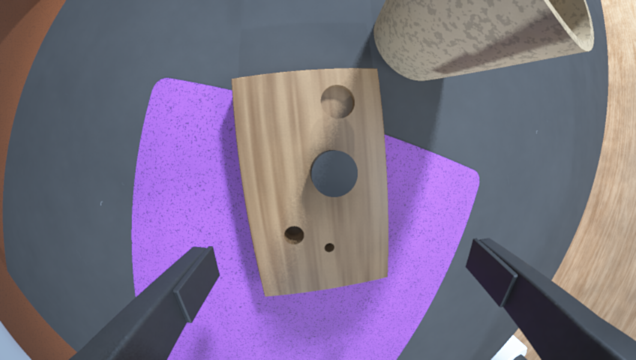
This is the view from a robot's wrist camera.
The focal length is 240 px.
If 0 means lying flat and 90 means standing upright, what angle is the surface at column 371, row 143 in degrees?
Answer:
0
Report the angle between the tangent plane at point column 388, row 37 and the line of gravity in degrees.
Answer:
6
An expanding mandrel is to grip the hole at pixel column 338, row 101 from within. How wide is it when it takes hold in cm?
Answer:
2
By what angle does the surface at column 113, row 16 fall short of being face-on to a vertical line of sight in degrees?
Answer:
0
